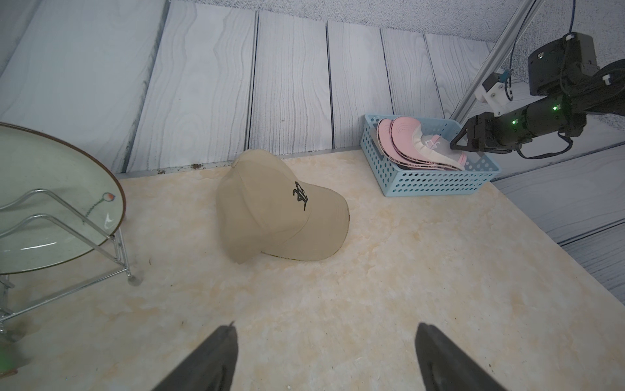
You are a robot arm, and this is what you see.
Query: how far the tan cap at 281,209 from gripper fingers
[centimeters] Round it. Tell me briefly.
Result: Right now, the tan cap at 281,209 is 25 cm from the gripper tips.
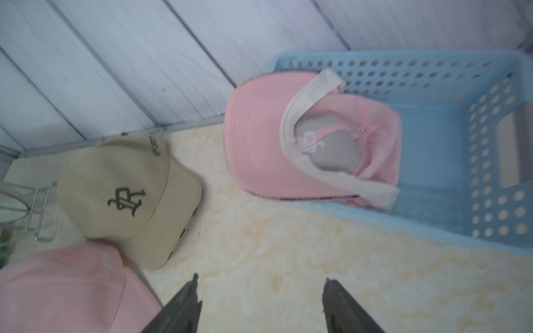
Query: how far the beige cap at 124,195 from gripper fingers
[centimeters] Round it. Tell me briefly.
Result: Right now, the beige cap at 124,195 is 28 cm from the gripper tips.
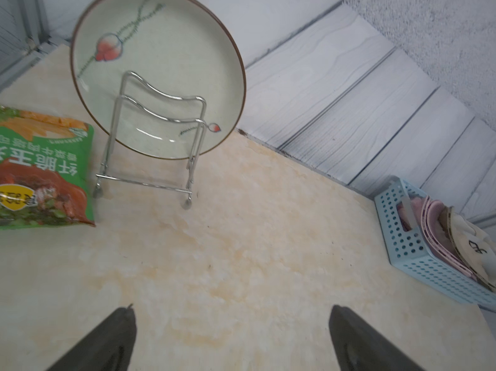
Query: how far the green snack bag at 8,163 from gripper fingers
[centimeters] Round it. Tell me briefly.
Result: Right now, the green snack bag at 8,163 is 23 cm from the gripper tips.
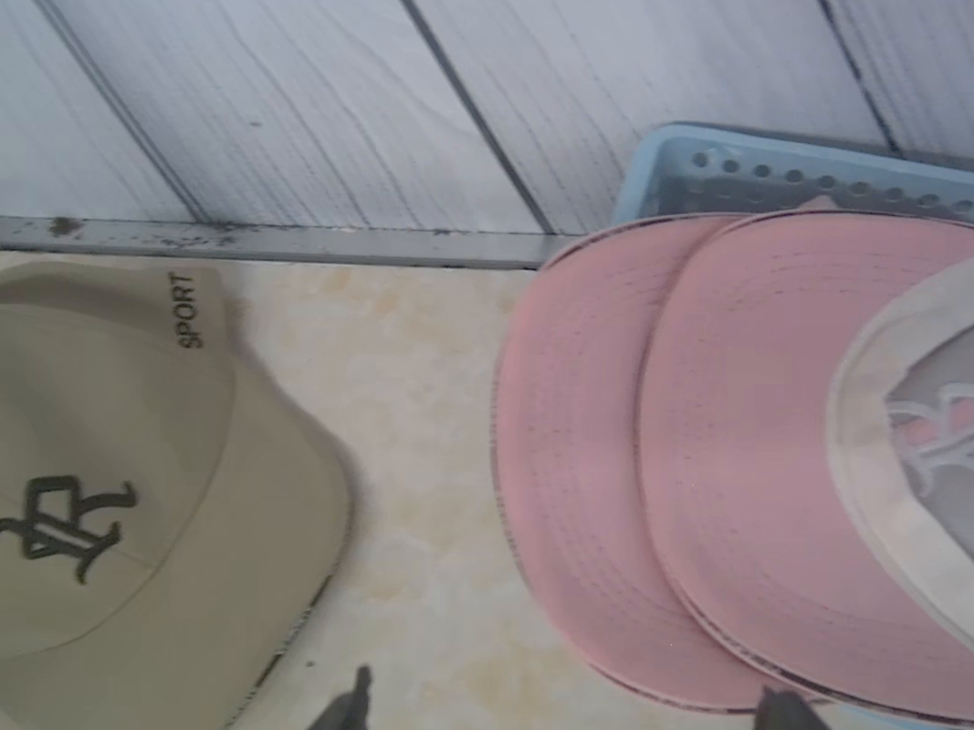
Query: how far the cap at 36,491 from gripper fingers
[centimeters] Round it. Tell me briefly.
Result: Right now, the cap at 36,491 is 26 cm from the gripper tips.
